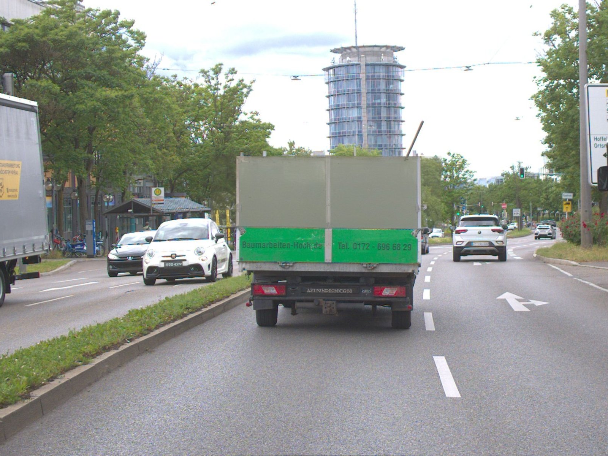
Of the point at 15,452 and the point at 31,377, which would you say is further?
the point at 31,377

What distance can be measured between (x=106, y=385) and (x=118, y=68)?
52.3 meters

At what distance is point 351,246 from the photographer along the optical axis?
14.8 meters

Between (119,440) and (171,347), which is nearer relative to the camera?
(119,440)

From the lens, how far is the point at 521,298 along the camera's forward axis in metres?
23.1

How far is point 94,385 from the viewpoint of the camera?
10776mm

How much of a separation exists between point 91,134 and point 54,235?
1592 inches

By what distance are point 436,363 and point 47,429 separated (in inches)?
206

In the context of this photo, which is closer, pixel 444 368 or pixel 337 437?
pixel 337 437

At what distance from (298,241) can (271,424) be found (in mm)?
5545

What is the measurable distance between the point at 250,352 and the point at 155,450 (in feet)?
18.6

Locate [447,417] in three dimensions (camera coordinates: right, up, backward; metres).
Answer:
(1.06, -1.40, -9.69)

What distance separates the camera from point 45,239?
24.4 metres

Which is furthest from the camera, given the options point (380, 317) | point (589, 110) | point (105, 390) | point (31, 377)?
point (589, 110)

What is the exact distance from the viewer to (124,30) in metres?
65.4

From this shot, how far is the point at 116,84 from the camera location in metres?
63.8

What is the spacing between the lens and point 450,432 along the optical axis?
29.8 feet

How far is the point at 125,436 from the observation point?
8797 millimetres

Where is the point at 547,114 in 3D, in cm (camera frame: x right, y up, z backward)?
(868, 400, -4630)

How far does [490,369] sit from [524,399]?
72.3 inches

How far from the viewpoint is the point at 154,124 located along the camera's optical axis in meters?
69.6

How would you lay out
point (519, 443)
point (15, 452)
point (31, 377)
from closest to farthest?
point (15, 452) → point (519, 443) → point (31, 377)

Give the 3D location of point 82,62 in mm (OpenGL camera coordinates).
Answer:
(-10660, 7892, -62752)
